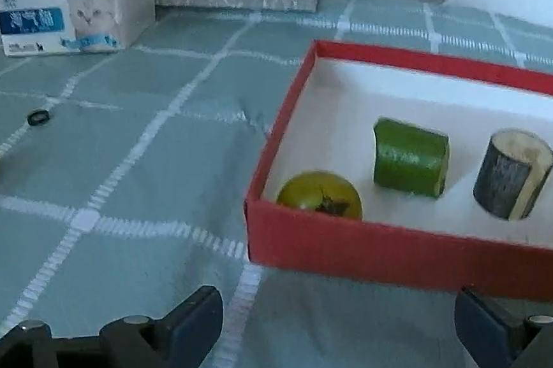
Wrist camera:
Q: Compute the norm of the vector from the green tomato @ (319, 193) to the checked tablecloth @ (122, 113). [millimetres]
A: 177 millimetres.
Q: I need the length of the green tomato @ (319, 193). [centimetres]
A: 3.0 centimetres.
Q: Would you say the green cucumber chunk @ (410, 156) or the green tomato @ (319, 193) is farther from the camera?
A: The green cucumber chunk.
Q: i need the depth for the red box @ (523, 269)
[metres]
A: 0.178 metres.
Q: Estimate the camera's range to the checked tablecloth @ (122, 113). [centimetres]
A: 28.7 centimetres.
